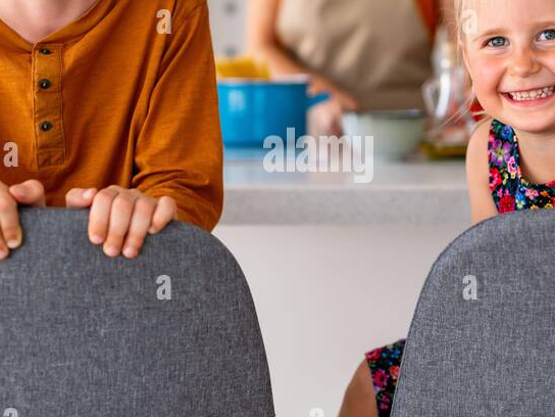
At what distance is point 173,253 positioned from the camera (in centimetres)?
88

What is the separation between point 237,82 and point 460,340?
0.83 metres

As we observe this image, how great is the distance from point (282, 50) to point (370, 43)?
168 millimetres

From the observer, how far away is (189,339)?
0.90m

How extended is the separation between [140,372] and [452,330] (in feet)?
0.75

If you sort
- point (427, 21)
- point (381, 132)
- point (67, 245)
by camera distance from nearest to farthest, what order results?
point (67, 245) < point (381, 132) < point (427, 21)

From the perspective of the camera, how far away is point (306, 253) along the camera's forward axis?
60.4 inches

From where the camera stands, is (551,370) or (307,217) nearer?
(551,370)

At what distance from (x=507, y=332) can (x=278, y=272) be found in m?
0.66

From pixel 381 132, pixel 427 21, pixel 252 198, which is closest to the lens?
pixel 252 198

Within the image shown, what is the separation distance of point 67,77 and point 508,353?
1.58ft

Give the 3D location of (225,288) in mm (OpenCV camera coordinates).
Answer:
(-37, 57, 902)

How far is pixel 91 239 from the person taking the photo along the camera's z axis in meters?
0.87

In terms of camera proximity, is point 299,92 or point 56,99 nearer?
point 56,99

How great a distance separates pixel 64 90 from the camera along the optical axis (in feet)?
3.73

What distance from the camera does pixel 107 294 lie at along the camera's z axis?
874mm

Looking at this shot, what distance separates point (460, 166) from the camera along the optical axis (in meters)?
1.59

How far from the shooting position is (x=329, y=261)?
153 centimetres

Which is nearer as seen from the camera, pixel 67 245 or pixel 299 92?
pixel 67 245

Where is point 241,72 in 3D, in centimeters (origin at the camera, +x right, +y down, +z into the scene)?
(-5, -19, 173)

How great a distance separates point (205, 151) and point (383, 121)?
52cm

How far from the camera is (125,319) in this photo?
0.88m

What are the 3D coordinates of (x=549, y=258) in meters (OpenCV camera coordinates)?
(0.19, 0.03, 0.87)
